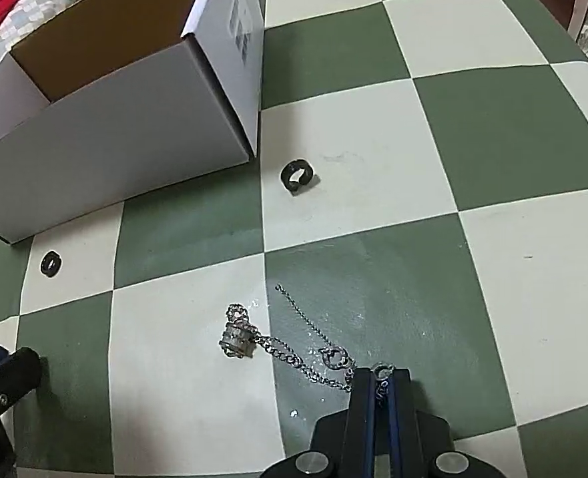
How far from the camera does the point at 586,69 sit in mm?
166

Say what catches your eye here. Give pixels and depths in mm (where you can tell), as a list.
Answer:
- silver chain [303,366]
- pendant [237,334]: 150 mm

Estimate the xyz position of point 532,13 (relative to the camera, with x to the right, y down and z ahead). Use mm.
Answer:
(137, -146, 196)

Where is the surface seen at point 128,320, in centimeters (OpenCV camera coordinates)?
(-7.4, 3.3, 16.8)

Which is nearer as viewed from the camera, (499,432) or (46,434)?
(499,432)

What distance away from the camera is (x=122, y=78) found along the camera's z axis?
0.138 meters

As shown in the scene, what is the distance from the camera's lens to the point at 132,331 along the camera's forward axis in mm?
165

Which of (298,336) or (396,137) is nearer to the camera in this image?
(298,336)

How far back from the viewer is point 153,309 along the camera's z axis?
167mm

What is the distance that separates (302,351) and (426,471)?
3.12 inches

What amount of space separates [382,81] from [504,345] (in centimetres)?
13.7

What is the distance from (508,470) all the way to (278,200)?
0.135m

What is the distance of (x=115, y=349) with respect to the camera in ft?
0.537

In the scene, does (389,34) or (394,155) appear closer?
(394,155)

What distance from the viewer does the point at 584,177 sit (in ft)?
0.456

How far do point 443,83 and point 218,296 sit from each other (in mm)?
142

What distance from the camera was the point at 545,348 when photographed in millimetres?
115

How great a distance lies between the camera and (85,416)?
6.05 inches
